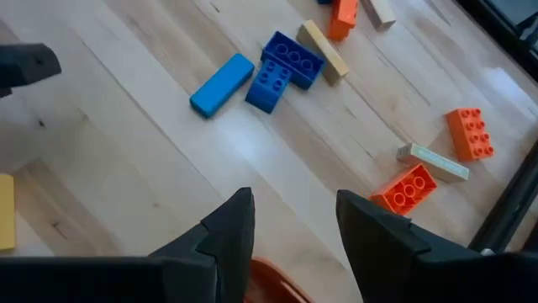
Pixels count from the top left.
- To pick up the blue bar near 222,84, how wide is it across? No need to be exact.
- 3 cm
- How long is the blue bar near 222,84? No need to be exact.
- 8 cm
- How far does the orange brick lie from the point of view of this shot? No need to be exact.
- 29 cm
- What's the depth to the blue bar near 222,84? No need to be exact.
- 28 cm
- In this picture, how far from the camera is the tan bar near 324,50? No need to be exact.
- 30 cm
